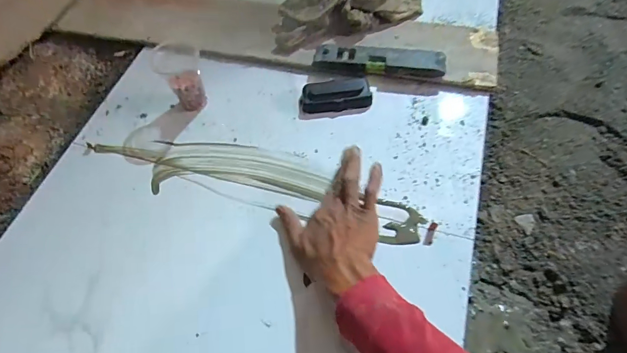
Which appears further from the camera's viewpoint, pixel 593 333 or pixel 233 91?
pixel 233 91

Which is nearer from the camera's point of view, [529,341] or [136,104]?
[529,341]

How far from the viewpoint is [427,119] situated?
57.6 centimetres

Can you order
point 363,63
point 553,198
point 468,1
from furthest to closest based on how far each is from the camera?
point 468,1 → point 363,63 → point 553,198

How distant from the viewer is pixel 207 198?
21.04 inches

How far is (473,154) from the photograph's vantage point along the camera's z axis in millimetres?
538

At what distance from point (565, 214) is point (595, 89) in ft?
0.839

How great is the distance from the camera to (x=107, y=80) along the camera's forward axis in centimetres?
68.7

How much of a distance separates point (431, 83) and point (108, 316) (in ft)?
1.799

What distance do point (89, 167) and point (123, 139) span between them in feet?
0.209

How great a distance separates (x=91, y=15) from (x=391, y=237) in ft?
2.288

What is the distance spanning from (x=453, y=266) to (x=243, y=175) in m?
0.304

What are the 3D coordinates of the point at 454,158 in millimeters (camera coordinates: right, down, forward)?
(199, -26, 538)

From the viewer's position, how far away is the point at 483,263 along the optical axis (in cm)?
47.5

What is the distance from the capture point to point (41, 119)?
0.648 metres

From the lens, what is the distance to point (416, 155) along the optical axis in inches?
21.46

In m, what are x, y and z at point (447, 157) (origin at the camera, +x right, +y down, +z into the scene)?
(0.189, -0.027, 0.540)

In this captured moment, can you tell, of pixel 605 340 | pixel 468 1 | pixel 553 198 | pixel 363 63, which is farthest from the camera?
pixel 468 1

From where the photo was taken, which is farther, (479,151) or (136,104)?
(136,104)

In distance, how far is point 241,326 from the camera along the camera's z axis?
445 millimetres

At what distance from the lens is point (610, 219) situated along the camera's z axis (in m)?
0.489

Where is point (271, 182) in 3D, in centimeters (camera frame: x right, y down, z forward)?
(-5.9, 0.8, 54.0)

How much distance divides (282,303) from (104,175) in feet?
1.048
